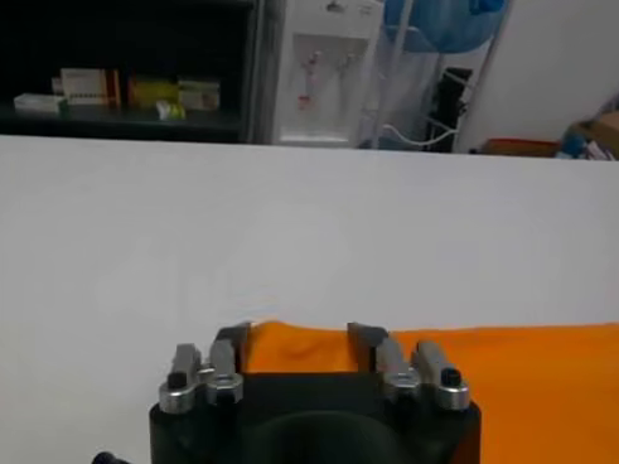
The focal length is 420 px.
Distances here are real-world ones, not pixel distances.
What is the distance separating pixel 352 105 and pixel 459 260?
111.9 cm

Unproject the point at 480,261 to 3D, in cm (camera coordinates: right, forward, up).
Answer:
(13.2, 33.2, -2.3)

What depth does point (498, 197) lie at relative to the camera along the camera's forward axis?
43.4 cm

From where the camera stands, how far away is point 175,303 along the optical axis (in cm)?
24.1

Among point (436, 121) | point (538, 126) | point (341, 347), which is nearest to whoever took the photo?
point (341, 347)

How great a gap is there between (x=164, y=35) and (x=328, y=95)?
598 mm

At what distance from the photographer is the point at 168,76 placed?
144.3 cm

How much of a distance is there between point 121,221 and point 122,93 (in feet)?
4.260

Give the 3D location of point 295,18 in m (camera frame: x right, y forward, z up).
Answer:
(-0.040, 1.143, 0.584)

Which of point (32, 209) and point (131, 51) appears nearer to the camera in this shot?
point (32, 209)

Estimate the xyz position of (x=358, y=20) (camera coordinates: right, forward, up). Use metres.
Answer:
(0.137, 1.201, 0.599)

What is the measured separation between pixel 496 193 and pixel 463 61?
151.6 cm

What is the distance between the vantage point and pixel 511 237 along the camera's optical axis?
37.0cm

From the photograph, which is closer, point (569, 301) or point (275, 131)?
point (569, 301)

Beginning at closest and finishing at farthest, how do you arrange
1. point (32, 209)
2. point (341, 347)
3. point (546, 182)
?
1. point (341, 347)
2. point (32, 209)
3. point (546, 182)

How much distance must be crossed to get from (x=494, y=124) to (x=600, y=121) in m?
0.455

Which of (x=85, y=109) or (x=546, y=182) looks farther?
(x=85, y=109)

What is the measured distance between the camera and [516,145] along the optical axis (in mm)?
2025

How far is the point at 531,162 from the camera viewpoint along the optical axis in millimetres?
533

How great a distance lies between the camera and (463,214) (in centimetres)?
39.1

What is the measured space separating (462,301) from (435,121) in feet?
5.186

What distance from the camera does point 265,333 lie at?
0.814 feet

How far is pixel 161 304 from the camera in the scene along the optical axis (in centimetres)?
23.9
